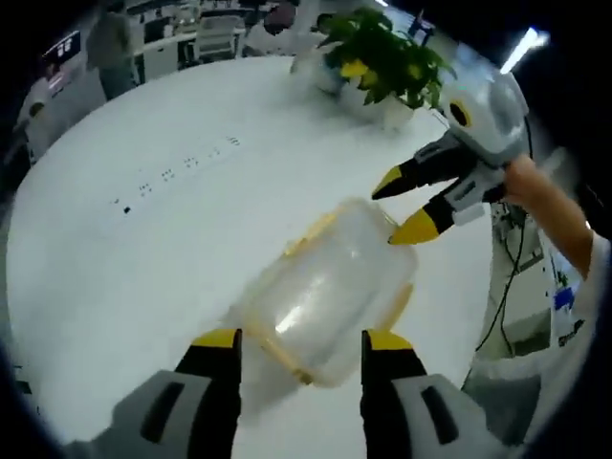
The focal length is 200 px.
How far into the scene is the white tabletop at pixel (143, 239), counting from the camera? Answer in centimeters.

20.0

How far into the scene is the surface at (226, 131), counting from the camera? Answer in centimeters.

32.3

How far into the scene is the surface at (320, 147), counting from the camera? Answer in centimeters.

36.1

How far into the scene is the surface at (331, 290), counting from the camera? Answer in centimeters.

23.7

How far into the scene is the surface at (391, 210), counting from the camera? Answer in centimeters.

33.0

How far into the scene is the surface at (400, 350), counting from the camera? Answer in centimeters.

7.6

